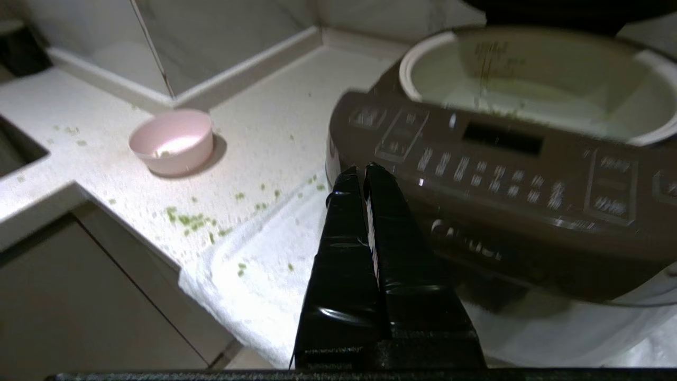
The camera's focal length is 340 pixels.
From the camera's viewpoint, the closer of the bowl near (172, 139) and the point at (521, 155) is the point at (521, 155).
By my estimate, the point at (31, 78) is 0.762 m from the camera.
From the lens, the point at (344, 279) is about 0.085 m away.
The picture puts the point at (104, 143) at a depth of 0.570 m.
